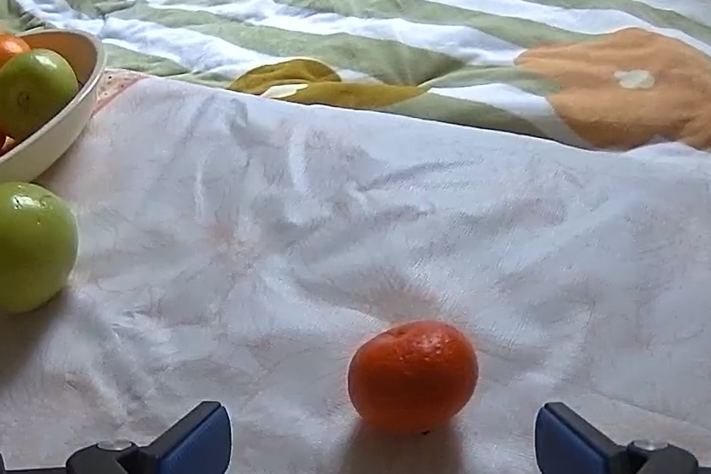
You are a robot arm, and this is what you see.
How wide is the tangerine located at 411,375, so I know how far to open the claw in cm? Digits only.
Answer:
4.0
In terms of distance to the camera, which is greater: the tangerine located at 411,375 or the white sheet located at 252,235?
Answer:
white sheet
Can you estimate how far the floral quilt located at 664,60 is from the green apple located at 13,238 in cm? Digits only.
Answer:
74.8
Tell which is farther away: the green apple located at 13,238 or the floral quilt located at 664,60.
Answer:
floral quilt
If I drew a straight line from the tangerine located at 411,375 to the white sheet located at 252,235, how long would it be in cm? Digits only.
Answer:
11.3
